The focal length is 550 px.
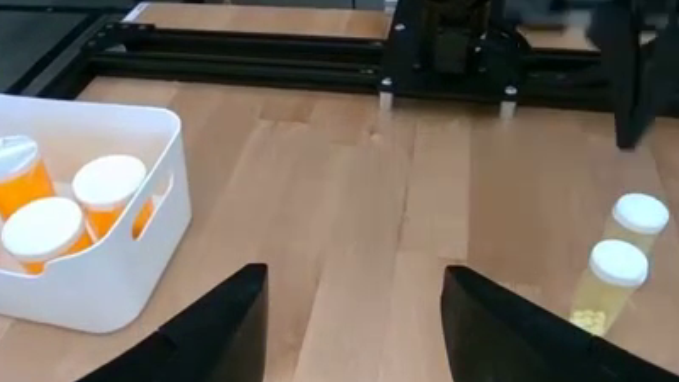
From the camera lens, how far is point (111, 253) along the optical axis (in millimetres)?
293

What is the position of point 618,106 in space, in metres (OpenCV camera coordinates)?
(0.176, -0.054, 0.358)

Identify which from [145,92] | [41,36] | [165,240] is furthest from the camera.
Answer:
[41,36]

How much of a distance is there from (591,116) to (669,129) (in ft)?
0.199

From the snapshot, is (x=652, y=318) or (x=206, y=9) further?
(x=206, y=9)

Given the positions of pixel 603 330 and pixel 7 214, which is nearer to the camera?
pixel 603 330

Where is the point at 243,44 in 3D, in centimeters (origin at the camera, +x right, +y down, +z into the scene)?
(-10.0, -15.1, 56.4)

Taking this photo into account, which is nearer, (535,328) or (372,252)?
(535,328)

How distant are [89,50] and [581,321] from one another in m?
0.517

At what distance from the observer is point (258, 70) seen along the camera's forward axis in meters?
0.531

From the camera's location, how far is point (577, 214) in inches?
15.82

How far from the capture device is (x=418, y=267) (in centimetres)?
37.0

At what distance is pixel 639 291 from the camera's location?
35.1cm

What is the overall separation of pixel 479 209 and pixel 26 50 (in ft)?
8.744

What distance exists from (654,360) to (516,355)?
0.295m

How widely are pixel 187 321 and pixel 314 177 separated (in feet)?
1.188

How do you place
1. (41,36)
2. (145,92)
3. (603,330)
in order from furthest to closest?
(41,36), (145,92), (603,330)

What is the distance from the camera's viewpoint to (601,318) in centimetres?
31.8

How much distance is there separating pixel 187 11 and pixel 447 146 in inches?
15.32

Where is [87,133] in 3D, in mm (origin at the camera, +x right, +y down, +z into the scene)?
(-181, -41, 384)

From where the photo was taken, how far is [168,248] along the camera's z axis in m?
0.366

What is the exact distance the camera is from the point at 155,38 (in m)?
0.571

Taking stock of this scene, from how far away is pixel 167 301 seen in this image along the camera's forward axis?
13.81 inches
